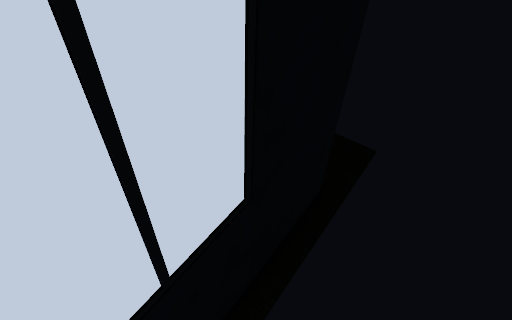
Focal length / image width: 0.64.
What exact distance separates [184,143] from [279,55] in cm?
49.9

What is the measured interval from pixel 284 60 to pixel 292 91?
0.706 feet

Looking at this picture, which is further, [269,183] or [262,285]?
[262,285]

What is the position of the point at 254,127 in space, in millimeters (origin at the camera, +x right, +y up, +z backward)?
(-6, 128, -1308)

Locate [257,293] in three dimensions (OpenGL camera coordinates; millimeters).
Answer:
(10, -912, -2269)

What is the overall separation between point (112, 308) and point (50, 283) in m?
0.326

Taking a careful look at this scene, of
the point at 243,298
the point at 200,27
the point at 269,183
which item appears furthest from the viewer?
the point at 243,298

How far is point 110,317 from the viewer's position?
1.086 m

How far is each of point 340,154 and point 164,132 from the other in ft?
8.493

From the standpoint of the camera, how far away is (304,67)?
1.456m

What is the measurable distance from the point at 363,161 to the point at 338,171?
0.986ft

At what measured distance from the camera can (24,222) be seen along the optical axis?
0.674 m

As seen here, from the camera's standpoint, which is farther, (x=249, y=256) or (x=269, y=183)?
(x=249, y=256)

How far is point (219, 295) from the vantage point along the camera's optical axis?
1873mm

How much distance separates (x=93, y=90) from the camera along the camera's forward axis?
0.657 metres

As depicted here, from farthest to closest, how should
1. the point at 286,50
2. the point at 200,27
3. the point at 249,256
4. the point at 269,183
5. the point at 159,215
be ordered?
the point at 249,256, the point at 269,183, the point at 286,50, the point at 159,215, the point at 200,27

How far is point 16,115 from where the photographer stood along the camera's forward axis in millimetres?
571

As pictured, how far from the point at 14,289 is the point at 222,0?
83.8 cm

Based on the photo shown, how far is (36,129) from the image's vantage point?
2.002ft

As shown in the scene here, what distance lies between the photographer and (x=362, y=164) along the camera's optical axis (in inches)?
124.88

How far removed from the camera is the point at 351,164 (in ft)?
10.392

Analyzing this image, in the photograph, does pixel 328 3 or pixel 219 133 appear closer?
pixel 219 133

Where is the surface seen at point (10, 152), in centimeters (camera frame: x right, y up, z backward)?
(-43.6, 1.3, -59.0)
